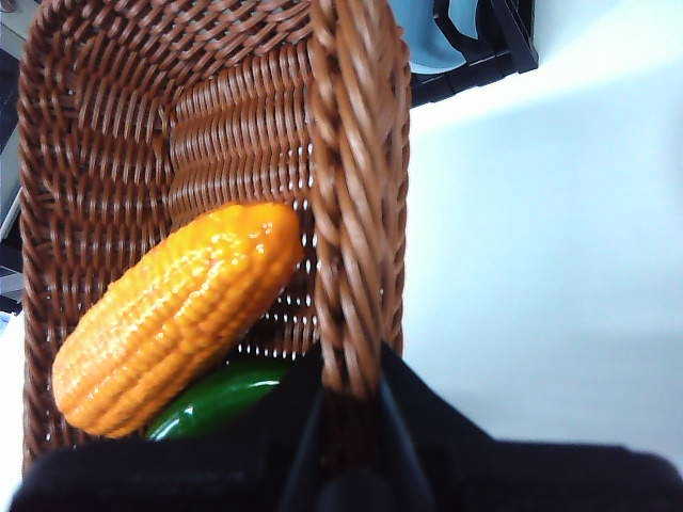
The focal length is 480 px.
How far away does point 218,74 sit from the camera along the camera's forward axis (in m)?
0.229

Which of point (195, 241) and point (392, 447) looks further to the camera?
point (195, 241)

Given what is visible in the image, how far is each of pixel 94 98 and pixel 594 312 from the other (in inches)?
11.89

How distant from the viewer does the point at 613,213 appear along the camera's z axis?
31.4 centimetres

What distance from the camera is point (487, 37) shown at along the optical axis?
41.1 centimetres

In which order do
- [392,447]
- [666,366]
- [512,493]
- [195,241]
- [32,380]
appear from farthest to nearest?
[666,366], [32,380], [195,241], [392,447], [512,493]

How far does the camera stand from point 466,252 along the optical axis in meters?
0.370

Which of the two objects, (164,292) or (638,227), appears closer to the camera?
(164,292)

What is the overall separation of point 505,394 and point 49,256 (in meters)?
0.266

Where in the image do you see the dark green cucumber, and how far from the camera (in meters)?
(218, 397), 0.162 meters

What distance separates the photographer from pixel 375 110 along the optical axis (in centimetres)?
10.8

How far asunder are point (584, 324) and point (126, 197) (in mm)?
270

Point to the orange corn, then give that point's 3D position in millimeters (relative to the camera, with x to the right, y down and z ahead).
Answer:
(176, 319), at (-56, 21, 155)

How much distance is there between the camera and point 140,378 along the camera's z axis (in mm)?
165

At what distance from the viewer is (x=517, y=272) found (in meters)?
0.338

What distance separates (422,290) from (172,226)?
0.205 m

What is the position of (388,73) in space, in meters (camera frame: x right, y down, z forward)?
(0.010, -0.045, 0.119)

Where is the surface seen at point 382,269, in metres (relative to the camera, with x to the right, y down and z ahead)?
(0.008, 0.004, 0.116)

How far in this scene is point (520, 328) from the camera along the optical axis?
0.320 meters
